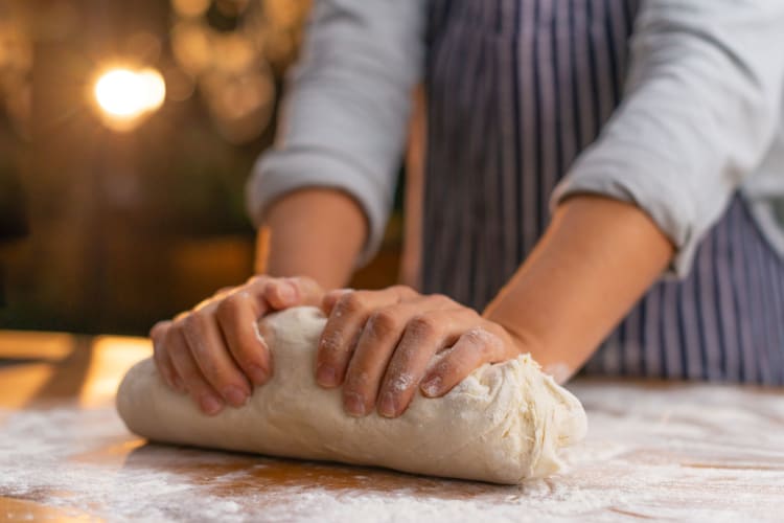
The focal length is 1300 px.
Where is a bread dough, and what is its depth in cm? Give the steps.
Location: (415, 442)
Edges: (117, 399), (584, 430)
Span in the image = sqrt((584 - 117)^2 + (430 - 399)^2) = 468 px
Actual span: about 25.0 cm
Distance from the camera = focal length * actual span / span in the image = 1300 * 25.0 / 468 = 69.4 cm
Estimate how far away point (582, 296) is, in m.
0.781
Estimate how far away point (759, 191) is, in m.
0.979
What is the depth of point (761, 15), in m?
0.880
